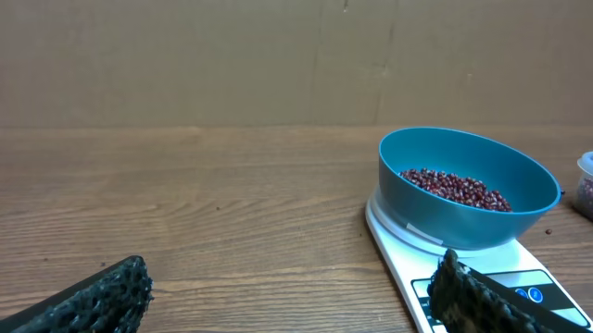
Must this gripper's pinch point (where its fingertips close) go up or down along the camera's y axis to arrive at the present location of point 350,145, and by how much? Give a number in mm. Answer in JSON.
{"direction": "up", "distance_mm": 74}

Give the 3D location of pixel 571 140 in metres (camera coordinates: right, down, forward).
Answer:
(0.590, -0.059, 0.644)

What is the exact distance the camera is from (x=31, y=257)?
0.30 meters

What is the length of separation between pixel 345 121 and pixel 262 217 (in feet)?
1.16

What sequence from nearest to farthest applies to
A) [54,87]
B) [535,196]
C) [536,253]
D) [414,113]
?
[535,196], [536,253], [54,87], [414,113]

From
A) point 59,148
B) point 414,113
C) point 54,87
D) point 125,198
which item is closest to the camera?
point 125,198

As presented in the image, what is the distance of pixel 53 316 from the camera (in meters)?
0.06

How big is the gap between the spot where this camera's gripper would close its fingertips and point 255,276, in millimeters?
219

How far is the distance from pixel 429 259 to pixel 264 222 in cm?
18.6

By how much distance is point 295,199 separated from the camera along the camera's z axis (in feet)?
1.34

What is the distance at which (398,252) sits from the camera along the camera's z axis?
30.4 cm

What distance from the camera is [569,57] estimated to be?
65.6cm

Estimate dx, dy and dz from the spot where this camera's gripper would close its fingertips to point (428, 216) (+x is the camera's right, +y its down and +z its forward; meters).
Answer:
(0.117, 0.011, 0.173)

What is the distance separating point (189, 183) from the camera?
427 millimetres

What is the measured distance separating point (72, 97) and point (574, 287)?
2.562 ft

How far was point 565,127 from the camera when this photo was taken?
71.0 cm

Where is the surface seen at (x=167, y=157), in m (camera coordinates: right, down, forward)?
(-0.214, -0.016, 0.489)

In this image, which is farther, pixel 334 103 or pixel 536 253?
pixel 334 103

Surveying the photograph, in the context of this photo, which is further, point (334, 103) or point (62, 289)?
point (334, 103)

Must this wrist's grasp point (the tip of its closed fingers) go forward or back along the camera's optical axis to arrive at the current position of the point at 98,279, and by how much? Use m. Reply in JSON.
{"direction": "back", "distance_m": 0.021}

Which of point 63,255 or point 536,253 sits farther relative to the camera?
point 536,253

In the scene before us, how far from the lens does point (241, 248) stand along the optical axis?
0.33 meters

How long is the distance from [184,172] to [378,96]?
417 mm

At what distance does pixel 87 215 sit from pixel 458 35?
2.294 feet

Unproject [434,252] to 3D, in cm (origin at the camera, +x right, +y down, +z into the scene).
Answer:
(13.3, 8.3, 29.4)

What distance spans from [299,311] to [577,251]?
1.117 feet

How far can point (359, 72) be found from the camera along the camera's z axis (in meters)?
0.60
